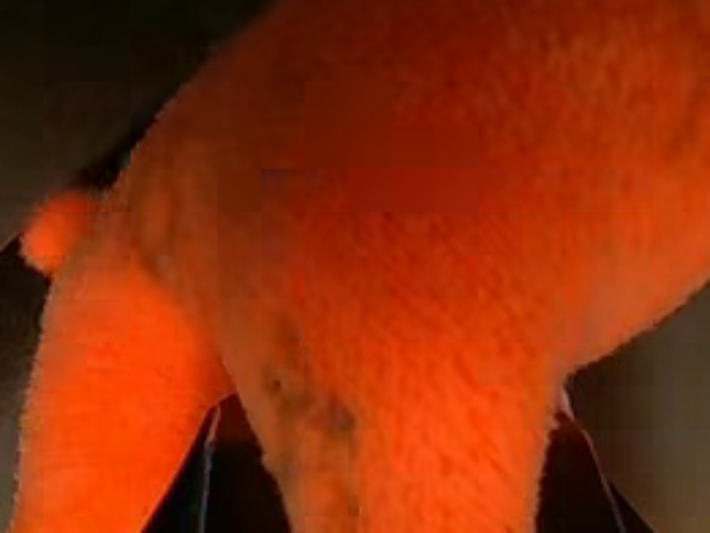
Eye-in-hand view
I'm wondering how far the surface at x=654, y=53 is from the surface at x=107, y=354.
57mm
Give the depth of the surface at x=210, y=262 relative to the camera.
79mm
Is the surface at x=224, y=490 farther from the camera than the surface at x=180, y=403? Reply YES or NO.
NO
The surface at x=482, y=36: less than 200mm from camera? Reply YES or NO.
YES
